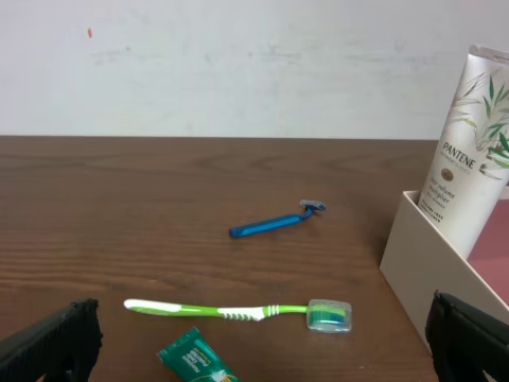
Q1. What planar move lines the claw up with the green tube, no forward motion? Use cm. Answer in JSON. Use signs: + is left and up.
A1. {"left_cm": 4.9, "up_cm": -14.5}

